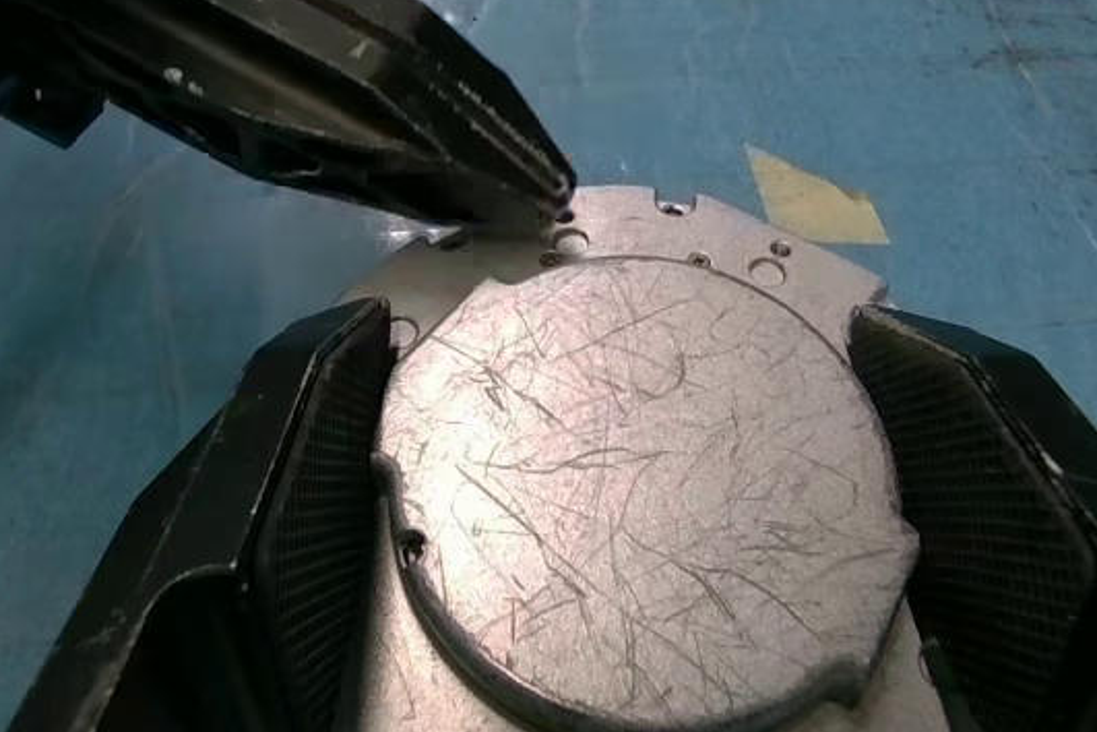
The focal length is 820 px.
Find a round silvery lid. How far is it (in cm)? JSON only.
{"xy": [666, 553], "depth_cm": 7.7}
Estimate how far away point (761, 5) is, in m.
0.227
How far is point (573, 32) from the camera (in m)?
0.215
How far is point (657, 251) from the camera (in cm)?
10.9
